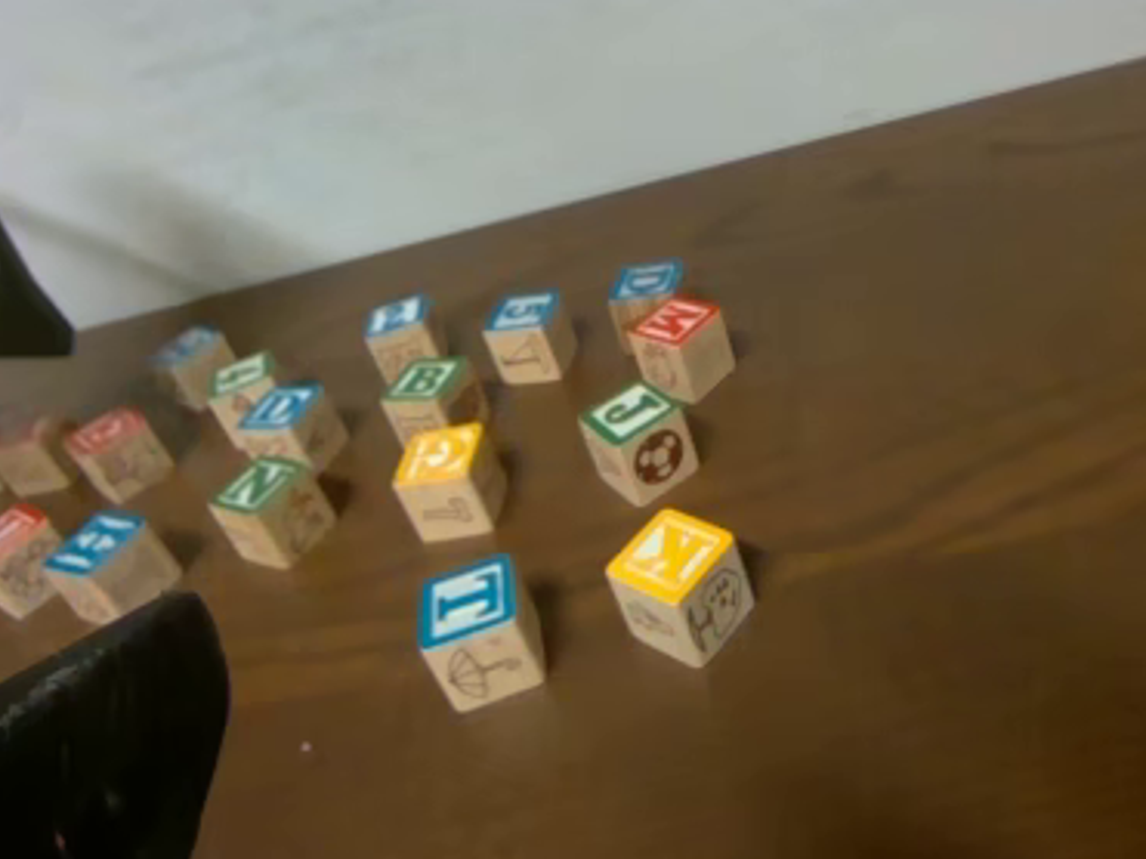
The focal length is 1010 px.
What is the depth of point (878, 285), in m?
0.460
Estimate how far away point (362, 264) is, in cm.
62.3
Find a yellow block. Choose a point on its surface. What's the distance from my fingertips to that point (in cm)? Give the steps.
Where the fingertips would meet: at (708, 682), depth: about 9.5 cm
Yellow block: at (681, 545), depth: about 30.3 cm
Forward = object depth - fingertip depth = 30.3 - 9.5 = 20.8 cm
Right of the fingertips: about -0.9 cm
Down from the fingertips: about 3.5 cm
Distance = sqrt(forward^2 + right^2 + down^2) = sqrt(20.8^2 + (-0.9)^2 + 3.5^2) = 21.1 cm
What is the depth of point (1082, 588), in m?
0.293
